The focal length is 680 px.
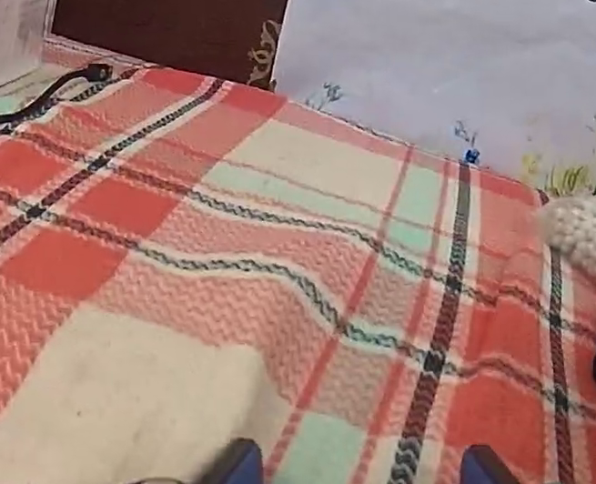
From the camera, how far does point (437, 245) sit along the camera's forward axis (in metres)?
0.275

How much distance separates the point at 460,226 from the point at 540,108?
0.137 metres

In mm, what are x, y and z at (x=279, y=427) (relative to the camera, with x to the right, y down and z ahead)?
(-5, 47, 168)

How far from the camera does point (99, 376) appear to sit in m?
0.164

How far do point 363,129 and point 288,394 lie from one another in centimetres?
24.2

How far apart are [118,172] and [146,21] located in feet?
0.667

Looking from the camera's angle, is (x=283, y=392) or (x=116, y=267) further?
(x=116, y=267)

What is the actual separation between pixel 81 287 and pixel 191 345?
41mm

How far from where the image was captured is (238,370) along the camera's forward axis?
0.572 feet

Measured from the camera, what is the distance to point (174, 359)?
17.6cm

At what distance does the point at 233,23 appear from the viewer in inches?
16.33

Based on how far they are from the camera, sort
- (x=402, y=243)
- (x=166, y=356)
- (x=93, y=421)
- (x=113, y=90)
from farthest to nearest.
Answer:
(x=113, y=90) > (x=402, y=243) > (x=166, y=356) > (x=93, y=421)

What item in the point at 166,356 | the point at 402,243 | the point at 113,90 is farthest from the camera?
the point at 113,90

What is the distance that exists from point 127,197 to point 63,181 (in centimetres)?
2.7

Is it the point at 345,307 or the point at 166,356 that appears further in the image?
the point at 345,307

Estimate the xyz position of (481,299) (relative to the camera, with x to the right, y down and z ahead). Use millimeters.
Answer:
(69, 21, 248)

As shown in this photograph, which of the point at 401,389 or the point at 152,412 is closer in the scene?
the point at 152,412

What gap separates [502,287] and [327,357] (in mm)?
90

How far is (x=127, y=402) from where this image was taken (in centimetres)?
15.9

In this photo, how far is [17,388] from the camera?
15.5cm

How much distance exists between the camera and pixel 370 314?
8.65 inches

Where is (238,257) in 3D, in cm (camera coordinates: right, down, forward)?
(-2.0, 0.5, 22.8)

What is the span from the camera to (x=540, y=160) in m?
0.402
